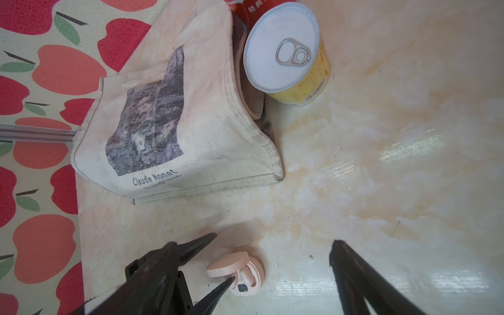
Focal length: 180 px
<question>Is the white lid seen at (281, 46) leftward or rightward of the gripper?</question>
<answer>Right</answer>
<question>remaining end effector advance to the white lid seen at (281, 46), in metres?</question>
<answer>Around 0.122 m</answer>
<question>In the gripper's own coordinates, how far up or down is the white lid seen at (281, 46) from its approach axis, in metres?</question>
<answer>Up: 0.096 m</answer>
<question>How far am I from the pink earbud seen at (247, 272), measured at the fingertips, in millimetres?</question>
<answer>Around 149 mm</answer>
